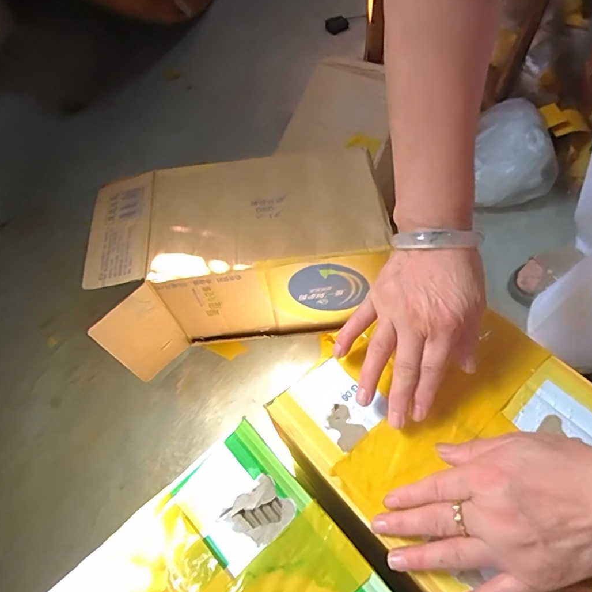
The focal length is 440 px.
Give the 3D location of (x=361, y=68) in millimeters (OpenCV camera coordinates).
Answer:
(111, -388, 744)

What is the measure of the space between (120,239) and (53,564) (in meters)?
0.468

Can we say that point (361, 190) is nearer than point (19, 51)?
Yes

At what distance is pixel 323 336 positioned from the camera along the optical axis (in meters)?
0.751

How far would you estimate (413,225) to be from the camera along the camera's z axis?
342 millimetres

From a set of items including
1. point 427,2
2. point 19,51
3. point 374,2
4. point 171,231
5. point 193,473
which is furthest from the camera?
point 19,51

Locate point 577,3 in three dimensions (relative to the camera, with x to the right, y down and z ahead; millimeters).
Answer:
(756, -787, 1173)

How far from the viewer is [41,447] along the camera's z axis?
707 millimetres

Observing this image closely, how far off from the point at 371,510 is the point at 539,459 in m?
0.122

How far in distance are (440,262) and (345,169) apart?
352 millimetres

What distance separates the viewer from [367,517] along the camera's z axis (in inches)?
12.59

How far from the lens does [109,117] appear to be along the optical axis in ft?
3.880

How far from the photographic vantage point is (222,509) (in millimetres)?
325

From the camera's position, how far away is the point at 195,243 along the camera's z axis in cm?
60.0

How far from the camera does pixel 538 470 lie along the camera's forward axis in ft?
0.862

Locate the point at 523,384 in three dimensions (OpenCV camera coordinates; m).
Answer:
(0.191, 0.075, 0.368)

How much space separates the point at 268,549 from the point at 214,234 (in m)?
0.408

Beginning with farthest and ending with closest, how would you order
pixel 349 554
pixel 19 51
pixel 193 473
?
pixel 19 51 → pixel 193 473 → pixel 349 554

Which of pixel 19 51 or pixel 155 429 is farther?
pixel 19 51

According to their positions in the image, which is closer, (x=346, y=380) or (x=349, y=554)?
(x=349, y=554)

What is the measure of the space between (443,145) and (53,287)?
874 mm

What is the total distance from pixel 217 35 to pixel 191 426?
1.120 meters

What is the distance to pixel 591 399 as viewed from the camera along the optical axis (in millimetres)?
361
